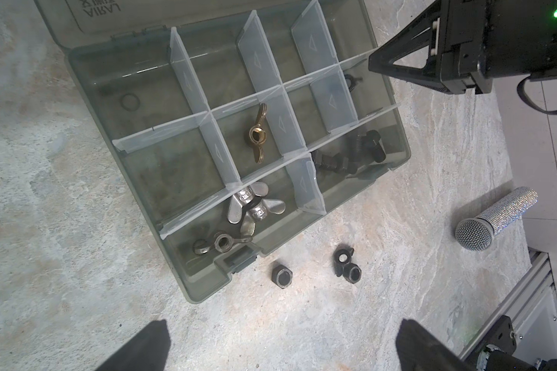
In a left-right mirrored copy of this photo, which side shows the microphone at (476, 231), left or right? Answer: left
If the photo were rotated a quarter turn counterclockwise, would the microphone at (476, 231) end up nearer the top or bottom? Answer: top
